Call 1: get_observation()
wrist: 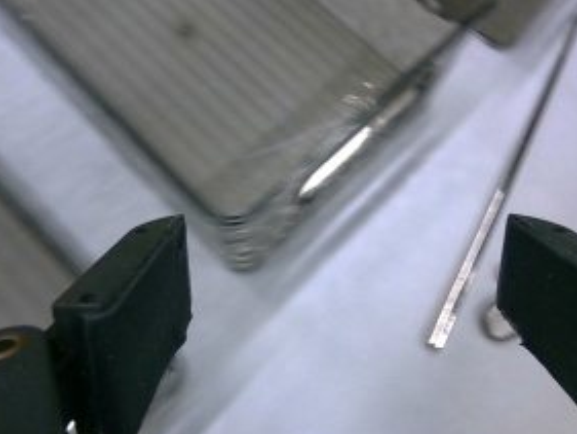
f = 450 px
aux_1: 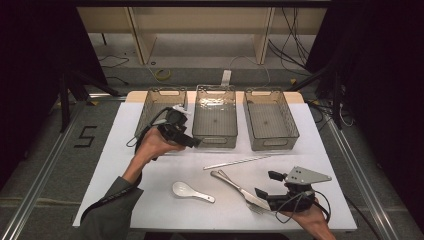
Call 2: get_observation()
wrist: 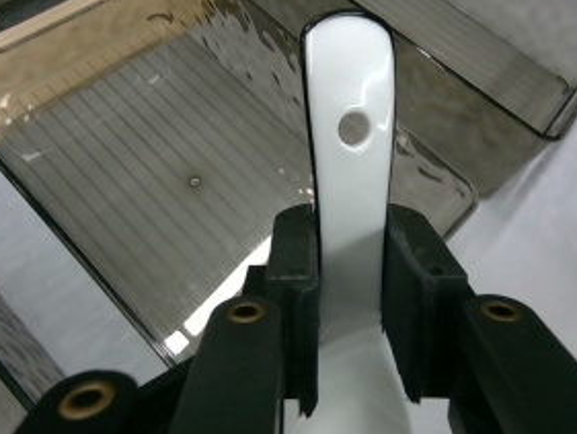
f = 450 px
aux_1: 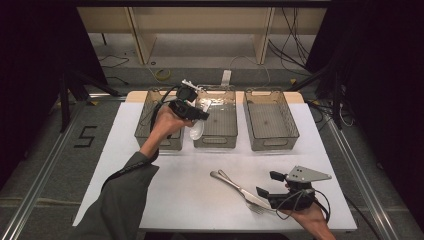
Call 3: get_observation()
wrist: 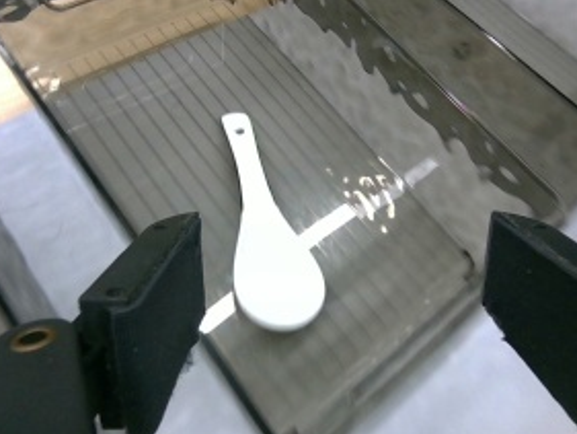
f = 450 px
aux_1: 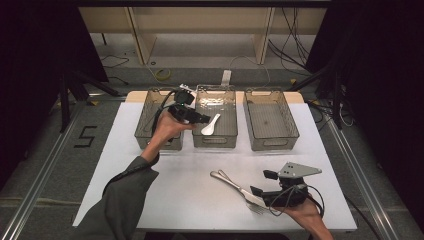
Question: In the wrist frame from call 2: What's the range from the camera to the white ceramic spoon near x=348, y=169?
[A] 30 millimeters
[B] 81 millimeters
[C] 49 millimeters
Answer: B

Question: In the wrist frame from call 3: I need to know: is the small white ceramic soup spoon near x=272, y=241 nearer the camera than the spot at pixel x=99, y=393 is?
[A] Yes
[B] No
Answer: B

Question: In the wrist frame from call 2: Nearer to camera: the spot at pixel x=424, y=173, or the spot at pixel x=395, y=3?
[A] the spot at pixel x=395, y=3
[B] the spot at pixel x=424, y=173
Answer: B

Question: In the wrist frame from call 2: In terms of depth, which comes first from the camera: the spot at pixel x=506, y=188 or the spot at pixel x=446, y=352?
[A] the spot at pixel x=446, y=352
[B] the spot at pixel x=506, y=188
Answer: A

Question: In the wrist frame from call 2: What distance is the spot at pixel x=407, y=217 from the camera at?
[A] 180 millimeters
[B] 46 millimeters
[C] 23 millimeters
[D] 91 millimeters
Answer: D

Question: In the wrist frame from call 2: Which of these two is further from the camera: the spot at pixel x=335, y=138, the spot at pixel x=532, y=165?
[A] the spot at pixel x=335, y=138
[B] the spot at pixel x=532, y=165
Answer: B

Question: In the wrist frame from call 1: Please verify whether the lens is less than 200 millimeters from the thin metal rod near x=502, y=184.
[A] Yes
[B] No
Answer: B

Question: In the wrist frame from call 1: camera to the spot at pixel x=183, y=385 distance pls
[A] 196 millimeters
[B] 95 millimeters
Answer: A

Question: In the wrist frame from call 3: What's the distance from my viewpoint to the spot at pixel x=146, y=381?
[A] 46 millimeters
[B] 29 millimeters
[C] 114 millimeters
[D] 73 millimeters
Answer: D

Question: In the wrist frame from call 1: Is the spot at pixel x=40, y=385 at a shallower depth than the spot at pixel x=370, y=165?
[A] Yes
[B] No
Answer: A

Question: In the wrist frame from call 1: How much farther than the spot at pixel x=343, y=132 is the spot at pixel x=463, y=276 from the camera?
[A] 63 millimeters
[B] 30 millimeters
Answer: A

